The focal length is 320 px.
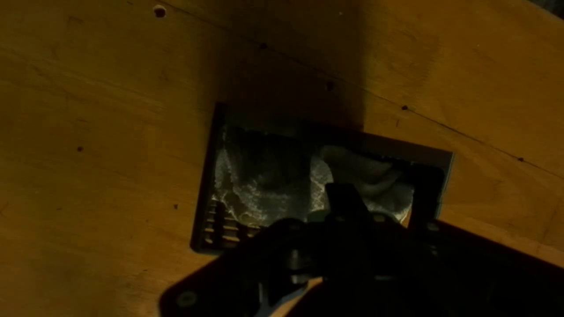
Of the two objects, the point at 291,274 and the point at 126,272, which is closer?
the point at 291,274

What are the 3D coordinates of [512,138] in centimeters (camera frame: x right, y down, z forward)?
(23.7, -2.3, 33.5)

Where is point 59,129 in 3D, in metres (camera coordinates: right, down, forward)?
(-0.185, -0.026, 0.268)

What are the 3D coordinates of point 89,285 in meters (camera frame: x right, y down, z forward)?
(-0.174, 0.112, 0.290)

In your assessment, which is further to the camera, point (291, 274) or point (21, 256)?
point (21, 256)

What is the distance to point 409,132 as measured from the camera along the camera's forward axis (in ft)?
1.040

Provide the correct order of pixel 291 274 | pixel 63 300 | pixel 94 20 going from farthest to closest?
pixel 63 300 > pixel 94 20 > pixel 291 274

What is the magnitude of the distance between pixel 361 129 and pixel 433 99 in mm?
78

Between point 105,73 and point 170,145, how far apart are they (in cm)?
7.8

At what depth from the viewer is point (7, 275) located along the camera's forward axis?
0.911 feet

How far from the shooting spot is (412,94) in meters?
0.311

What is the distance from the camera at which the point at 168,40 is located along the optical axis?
27.2 centimetres

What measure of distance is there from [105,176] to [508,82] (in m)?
0.394

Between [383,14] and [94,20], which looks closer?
[94,20]

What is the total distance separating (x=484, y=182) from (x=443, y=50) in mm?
142

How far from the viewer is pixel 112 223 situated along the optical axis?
285mm

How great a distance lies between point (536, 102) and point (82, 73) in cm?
43.1

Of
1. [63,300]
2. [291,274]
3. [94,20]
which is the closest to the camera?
[291,274]

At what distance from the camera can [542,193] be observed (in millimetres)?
350

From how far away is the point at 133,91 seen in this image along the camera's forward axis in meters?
0.273

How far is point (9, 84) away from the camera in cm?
25.8

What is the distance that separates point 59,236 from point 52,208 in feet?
0.081

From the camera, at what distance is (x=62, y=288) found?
0.939ft
